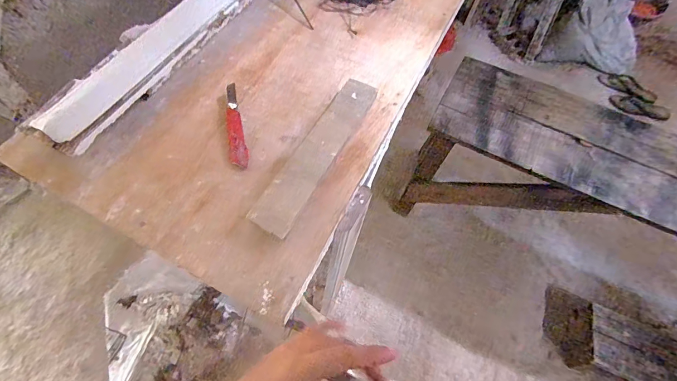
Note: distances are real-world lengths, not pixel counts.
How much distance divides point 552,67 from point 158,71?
2.064 metres

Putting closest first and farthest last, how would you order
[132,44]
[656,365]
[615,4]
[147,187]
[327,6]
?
1. [147,187]
2. [132,44]
3. [327,6]
4. [656,365]
5. [615,4]

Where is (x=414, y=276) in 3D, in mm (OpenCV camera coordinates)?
(285, 330, 1473)

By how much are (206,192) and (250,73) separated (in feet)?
0.985

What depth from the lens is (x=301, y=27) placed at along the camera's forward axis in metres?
0.870

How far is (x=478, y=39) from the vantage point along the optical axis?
2206 millimetres

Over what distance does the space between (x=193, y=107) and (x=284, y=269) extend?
1.262 ft

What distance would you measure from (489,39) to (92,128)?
217.5 cm

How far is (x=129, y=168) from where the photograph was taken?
25.23 inches

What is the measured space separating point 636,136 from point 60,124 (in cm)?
148.3

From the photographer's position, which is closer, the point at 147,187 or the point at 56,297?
the point at 147,187

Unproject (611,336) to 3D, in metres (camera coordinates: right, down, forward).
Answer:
(0.859, 0.462, 1.264)

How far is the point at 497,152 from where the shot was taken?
3.531 feet

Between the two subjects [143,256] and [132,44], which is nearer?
[132,44]

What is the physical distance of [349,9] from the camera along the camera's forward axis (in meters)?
0.927

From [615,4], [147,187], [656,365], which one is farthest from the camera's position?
[615,4]

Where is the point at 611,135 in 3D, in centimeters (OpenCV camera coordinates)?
(82.0, -16.9, 118.6)

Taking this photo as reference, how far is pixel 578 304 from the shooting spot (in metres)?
1.328

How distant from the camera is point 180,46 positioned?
0.739m

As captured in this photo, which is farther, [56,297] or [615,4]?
[615,4]

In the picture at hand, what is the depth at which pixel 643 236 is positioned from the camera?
5.212 feet

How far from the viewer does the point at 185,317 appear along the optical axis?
1.248 meters

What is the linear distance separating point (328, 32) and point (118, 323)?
1.150 metres
